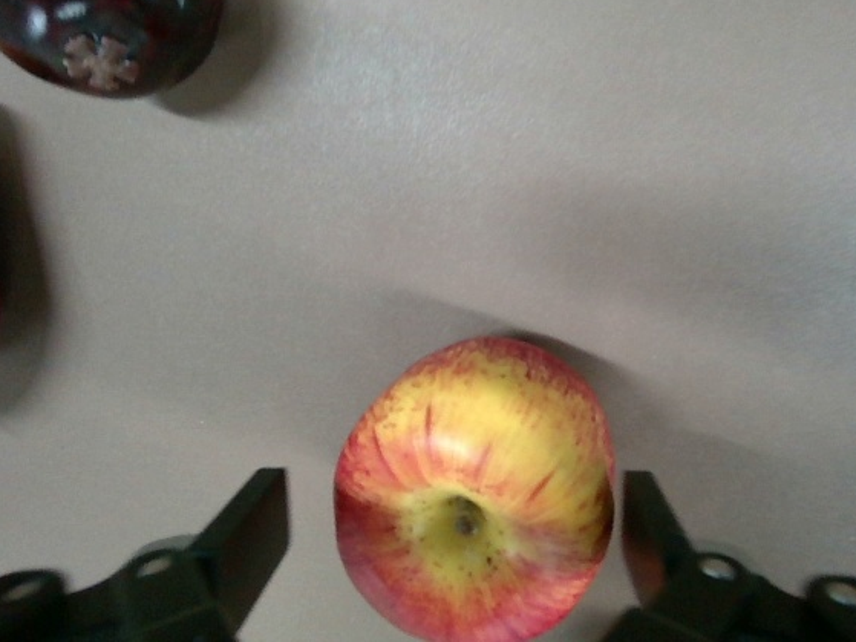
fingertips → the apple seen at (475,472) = 3.6 centimetres.
